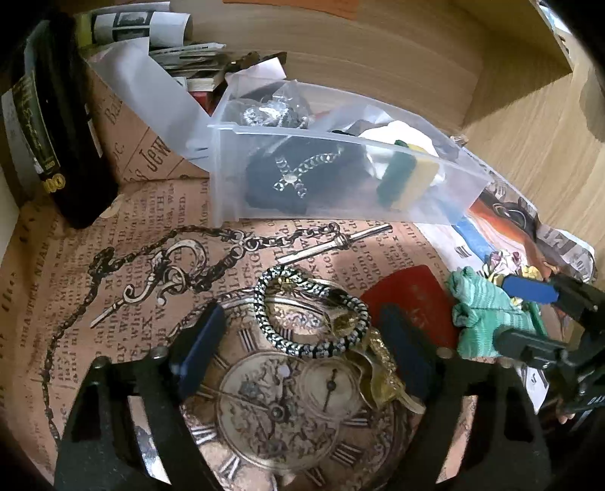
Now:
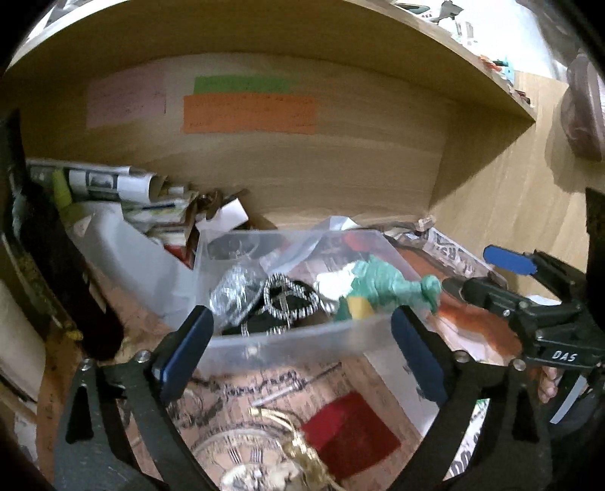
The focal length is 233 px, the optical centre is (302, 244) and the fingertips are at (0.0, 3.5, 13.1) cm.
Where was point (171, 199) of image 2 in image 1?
[206, 44]
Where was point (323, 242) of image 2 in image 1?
[358, 126]
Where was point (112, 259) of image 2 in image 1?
[124, 93]
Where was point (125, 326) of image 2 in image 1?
[121, 182]
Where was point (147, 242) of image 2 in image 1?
[169, 79]
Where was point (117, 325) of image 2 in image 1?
[111, 179]
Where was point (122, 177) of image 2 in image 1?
[159, 12]
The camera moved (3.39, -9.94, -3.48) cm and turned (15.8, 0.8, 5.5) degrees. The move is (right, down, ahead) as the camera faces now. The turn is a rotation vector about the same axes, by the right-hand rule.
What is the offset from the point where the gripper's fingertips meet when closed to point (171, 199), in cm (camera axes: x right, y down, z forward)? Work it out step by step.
In image 1: (206, 44)
Lens distortion: too large to triangulate
Depth by eye ≈ 25.7 cm
Right of the camera ≈ -16.5 cm
Down from the camera ≈ -5.7 cm
Offset = (right, down, depth) − fingertips = (-16.5, -5.7, 25.7) − (0.0, 3.5, 13.1) = (-16.5, -9.2, 12.6) cm
Is that point where the fingertips would close? no
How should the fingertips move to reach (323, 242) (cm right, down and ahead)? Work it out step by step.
In image 1: (358, 126)
Lens distortion: too large to triangulate
Depth by eye ≈ 33.8 cm
Right of the camera = (x − centre x) × depth ÷ focal length = (323 − 302) × 33.8 ÷ 233 = 3.0 cm
Down from the camera = (y − centre y) × depth ÷ focal length = (242 − 244) × 33.8 ÷ 233 = -0.3 cm
Offset = (right, down, depth) − fingertips = (3.0, -0.3, 33.8) − (0.0, 3.5, 13.1) = (3.0, -3.8, 20.7) cm
Is that point where the fingertips would close? no
